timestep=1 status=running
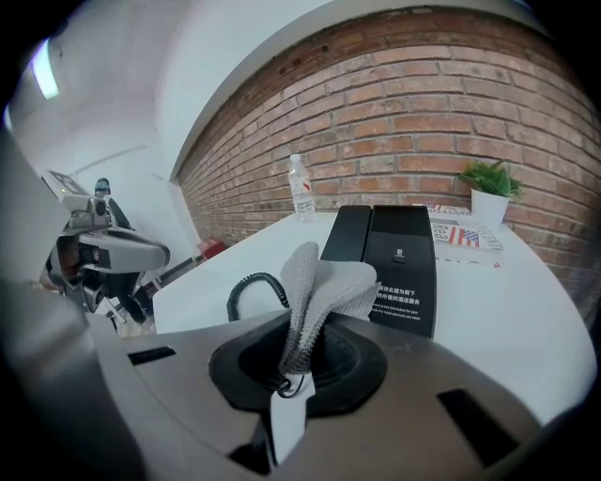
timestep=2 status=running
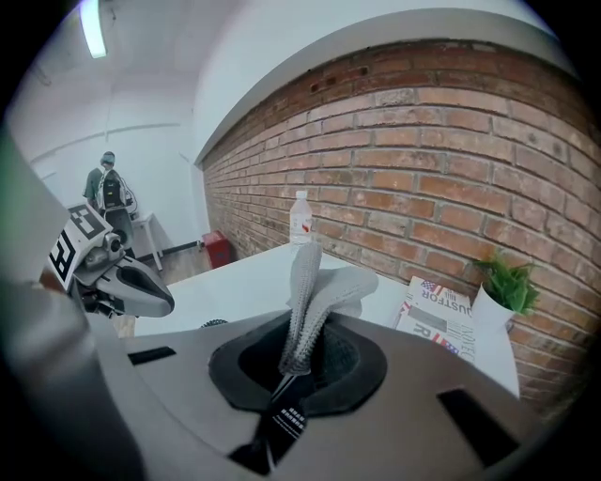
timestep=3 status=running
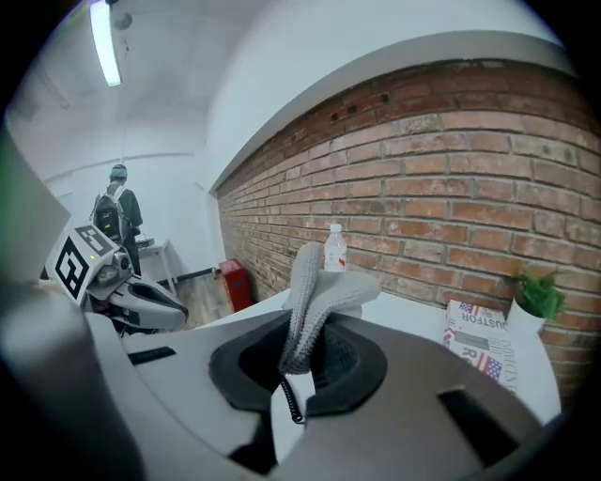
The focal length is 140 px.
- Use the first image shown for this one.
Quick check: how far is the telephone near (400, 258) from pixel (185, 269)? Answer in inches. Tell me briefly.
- The telephone near (400, 258) and pixel (185, 269) sit about 111.7 inches from each other.
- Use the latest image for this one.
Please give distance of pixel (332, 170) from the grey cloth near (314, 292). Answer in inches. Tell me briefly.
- The estimated distance from the grey cloth near (314, 292) to pixel (332, 170) is 20.0 inches.
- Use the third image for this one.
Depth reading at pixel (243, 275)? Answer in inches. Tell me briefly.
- The z-distance from the camera to pixel (243, 275) is 49.5 inches.
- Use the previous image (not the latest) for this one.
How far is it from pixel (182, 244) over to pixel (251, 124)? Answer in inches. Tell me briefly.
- The 3D distance between pixel (182, 244) and pixel (251, 124) comes to 97.7 inches.
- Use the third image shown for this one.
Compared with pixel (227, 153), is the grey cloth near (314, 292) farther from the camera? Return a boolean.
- false
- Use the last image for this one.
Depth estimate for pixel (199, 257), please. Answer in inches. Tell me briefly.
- The z-distance from the camera to pixel (199, 257) is 87.2 inches.
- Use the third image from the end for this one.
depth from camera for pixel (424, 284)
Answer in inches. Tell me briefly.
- The camera sees pixel (424, 284) at a depth of 3.9 inches.
